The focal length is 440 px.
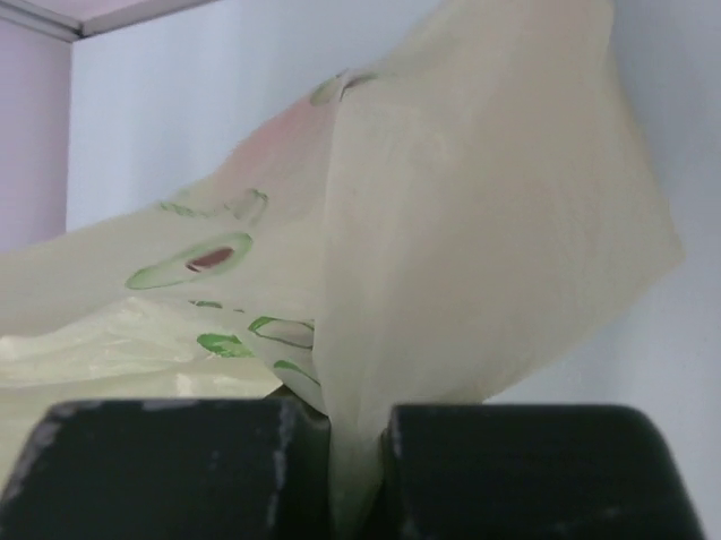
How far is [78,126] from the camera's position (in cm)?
70.9

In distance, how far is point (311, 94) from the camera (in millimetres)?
420

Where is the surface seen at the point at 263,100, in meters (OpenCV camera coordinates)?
(-0.102, -0.178, 0.464)

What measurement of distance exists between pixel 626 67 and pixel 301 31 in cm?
29.5

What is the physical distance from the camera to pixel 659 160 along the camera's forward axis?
26.4 cm

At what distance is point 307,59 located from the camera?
1.408ft

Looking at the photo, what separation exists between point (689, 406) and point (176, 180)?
550 millimetres

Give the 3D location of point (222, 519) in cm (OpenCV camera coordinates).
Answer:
(-1.0, 1.7, 3.0)

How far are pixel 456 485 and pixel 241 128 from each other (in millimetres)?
501

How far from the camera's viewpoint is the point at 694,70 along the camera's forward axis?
10.04 inches

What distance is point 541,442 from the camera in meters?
0.03

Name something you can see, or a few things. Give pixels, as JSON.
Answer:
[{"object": "bag", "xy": [473, 224]}, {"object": "pink tint", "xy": [271, 146]}]

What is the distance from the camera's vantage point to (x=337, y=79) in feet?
1.32

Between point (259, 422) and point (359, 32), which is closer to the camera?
point (259, 422)

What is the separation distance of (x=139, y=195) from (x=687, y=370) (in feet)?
2.04

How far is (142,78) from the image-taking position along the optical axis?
1.977ft

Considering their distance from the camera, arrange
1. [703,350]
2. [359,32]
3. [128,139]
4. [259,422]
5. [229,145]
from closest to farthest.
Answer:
[259,422] < [703,350] < [359,32] < [229,145] < [128,139]

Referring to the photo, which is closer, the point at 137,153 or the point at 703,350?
the point at 703,350
